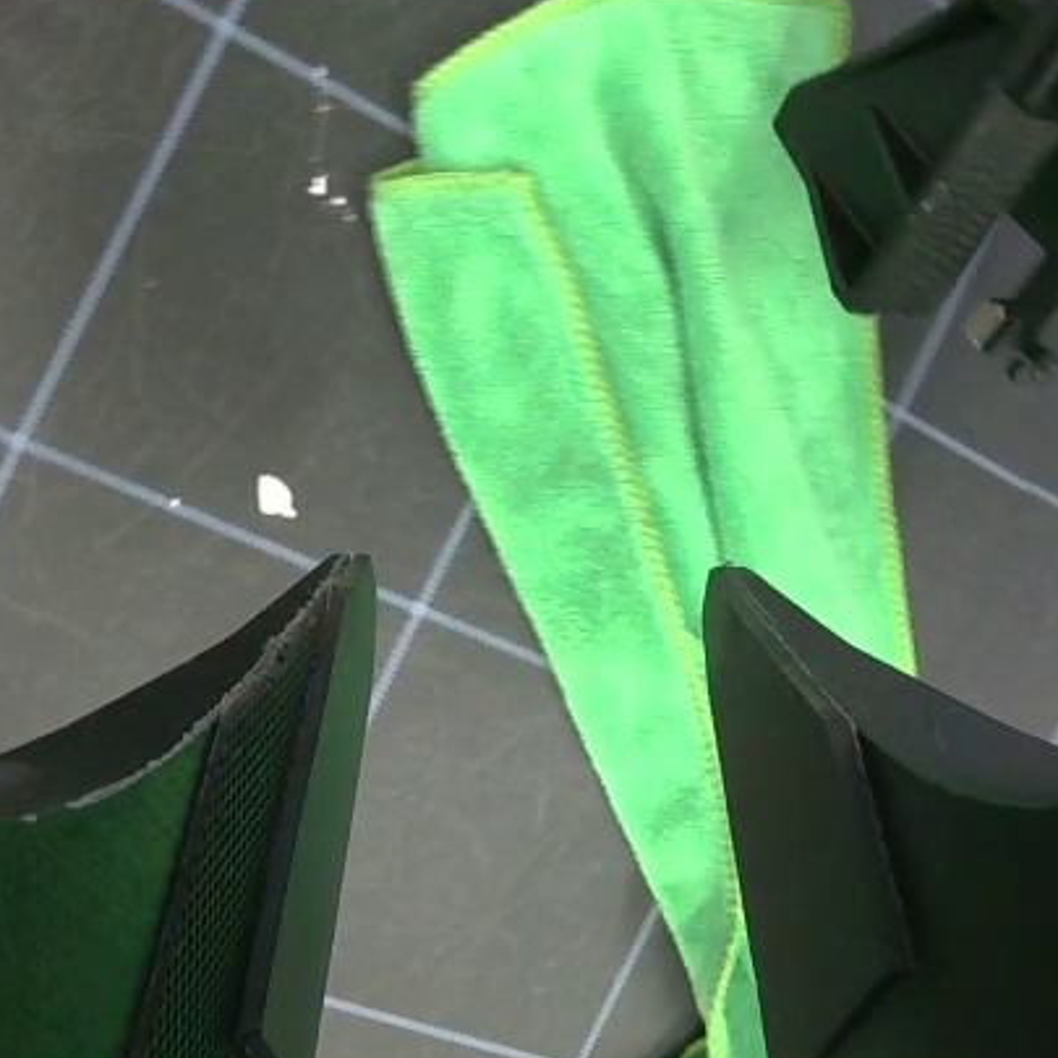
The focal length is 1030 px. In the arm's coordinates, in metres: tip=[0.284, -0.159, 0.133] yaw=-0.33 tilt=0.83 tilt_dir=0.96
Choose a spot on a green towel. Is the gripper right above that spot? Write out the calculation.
Green towel: pixel (649, 374)
Where the gripper would land: (406, 500)
Error right in the image ≈ 0.065 m
Error up in the image ≈ 0.032 m
Image right, in the arm's axes = (cos(yaw), sin(yaw)) = (cos(-0.33), sin(-0.33)) = (0.946, -0.324)
Image up, in the arm's axes = (-sin(yaw), cos(yaw)) = (0.324, 0.946)
Move = error right × image right + error up × image up = 0.065 × (0.946, -0.324) + 0.032 × (0.324, 0.946) = (0.072, 0.009) m
Target = tip + move = (0.284, -0.159) + (0.072, 0.009) = (0.356, -0.150) m
Distance to move = √(0.072² + 0.009²) = 0.073 m
Lined up (within 0.02 m)? 0.073 ≥ 0.02, so no
